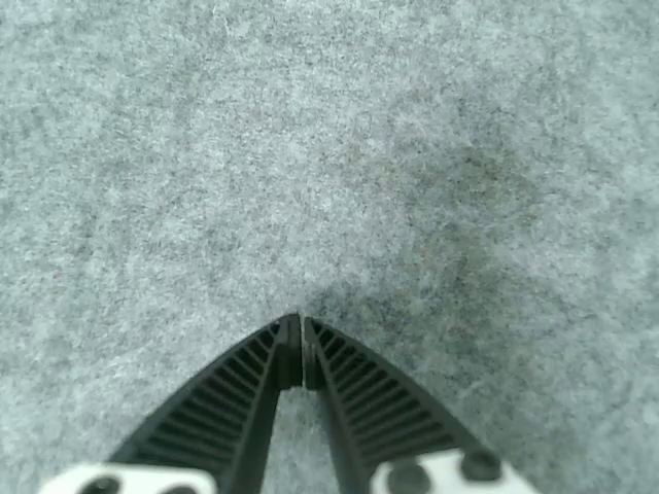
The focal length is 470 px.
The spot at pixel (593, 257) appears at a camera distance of 162 millimeters.
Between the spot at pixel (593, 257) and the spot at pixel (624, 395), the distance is 49 millimeters.
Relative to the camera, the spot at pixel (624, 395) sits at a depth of 162 millimeters.
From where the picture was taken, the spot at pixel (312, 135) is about 157 millimeters away.
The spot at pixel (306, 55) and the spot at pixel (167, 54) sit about 45 millimeters from each other.
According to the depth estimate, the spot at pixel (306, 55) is 156 millimeters from the camera.
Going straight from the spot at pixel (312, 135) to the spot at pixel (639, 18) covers 126 millimeters.
